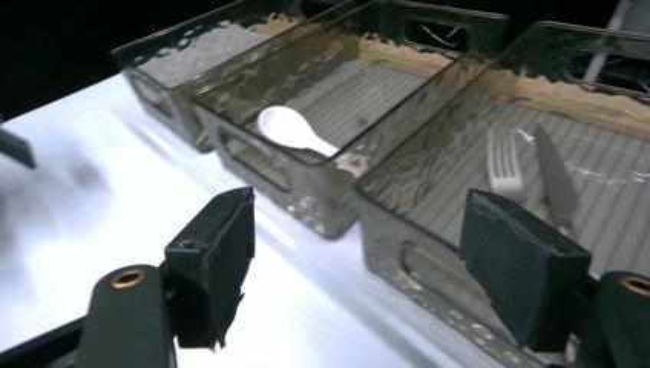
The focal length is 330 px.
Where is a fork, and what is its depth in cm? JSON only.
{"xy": [505, 172], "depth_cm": 26.9}
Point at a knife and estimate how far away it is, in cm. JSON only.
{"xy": [563, 198], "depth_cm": 24.4}
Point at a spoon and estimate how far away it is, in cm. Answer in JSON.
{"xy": [282, 126], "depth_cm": 32.9}
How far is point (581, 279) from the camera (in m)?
0.063
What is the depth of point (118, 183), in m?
0.330
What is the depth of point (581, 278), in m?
0.063
